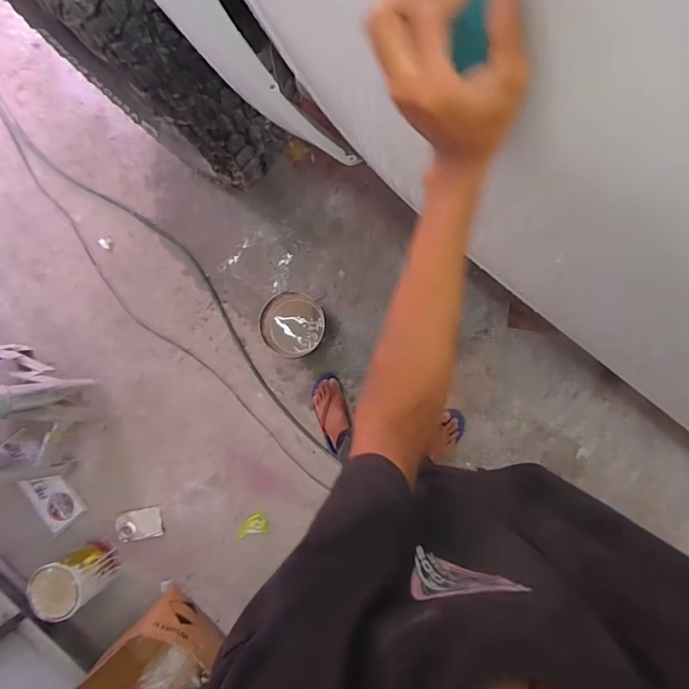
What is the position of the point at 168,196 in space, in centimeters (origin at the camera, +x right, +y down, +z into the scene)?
(-67.6, -56.7, 169.2)

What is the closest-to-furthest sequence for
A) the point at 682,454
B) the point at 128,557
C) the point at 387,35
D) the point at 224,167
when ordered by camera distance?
the point at 387,35 → the point at 224,167 → the point at 682,454 → the point at 128,557

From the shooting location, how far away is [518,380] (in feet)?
4.918

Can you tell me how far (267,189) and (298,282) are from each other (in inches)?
13.92

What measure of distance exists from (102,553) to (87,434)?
0.416 meters

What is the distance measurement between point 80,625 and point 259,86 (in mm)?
1734

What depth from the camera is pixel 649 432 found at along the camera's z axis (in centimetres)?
143.4

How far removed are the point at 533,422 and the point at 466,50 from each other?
1399 mm

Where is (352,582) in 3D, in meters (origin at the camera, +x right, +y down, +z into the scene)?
(0.005, 0.142, 0.262)

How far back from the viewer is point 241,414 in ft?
5.209

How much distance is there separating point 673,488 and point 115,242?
2.154 m

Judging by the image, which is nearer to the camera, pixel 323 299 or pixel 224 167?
pixel 224 167

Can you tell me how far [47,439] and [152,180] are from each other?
0.987m

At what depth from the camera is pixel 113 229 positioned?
5.425ft

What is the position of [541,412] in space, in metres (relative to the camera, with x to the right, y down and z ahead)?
(0.663, 0.230, 1.485)

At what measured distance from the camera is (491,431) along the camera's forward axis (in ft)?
4.968

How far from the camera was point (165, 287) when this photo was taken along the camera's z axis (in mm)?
1593

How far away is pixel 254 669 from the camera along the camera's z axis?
0.230 metres

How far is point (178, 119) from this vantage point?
95.7 cm

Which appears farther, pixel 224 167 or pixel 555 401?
pixel 555 401

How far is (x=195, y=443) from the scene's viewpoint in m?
1.622

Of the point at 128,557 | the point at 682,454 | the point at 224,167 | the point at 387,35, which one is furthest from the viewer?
the point at 128,557
